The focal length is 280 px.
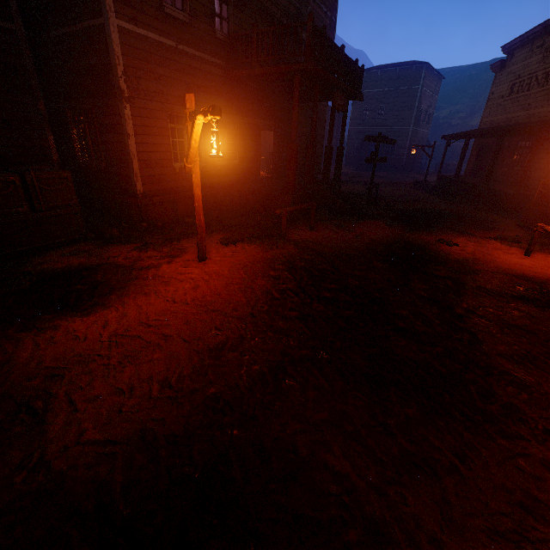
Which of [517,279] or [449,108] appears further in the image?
[449,108]

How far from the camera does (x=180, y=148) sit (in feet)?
74.7

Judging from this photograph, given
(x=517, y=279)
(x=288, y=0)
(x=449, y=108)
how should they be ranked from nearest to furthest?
(x=517, y=279) < (x=288, y=0) < (x=449, y=108)

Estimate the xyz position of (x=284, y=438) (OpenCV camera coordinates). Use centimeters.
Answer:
(9, 160, 269)

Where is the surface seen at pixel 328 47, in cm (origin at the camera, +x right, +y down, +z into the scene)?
(177, -748, 905)

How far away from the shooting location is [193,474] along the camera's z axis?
236 centimetres

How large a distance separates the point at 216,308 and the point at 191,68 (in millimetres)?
7910

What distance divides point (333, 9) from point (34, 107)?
51.8 ft

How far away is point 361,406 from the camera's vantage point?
3.07 meters

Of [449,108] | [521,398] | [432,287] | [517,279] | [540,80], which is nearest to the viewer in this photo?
[521,398]

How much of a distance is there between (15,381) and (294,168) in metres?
9.04

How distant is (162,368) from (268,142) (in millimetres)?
19868

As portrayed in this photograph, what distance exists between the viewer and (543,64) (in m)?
14.4

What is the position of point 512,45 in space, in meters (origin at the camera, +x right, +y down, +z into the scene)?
(14.59, -14.07, 16.89)

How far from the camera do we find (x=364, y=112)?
38.4 m

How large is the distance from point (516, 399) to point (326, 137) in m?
41.0

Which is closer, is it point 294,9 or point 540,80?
point 294,9

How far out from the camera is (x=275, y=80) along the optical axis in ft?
34.2

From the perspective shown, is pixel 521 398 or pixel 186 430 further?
pixel 521 398

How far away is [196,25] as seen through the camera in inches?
320

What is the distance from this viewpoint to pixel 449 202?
15.9 metres

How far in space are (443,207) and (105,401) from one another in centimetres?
1623

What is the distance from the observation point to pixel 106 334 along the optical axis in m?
3.98
